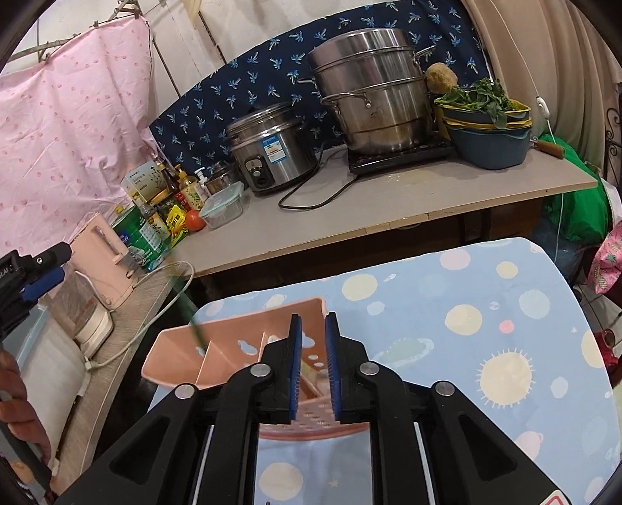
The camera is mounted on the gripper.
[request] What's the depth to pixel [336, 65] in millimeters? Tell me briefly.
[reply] Maybe 439 millimetres.
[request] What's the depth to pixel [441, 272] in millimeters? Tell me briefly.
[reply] Maybe 314 millimetres.
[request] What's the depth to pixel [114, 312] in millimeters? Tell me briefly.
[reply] Maybe 521 millimetres.
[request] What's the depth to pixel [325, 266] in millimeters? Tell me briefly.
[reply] Maybe 569 millimetres.
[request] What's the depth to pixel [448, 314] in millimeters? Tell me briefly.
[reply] Maybe 260 millimetres.
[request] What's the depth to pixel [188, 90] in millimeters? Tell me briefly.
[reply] Maybe 863 millimetres.
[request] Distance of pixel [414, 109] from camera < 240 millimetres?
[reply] no
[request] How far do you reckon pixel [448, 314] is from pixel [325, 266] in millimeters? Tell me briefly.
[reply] Looks like 340 millimetres.
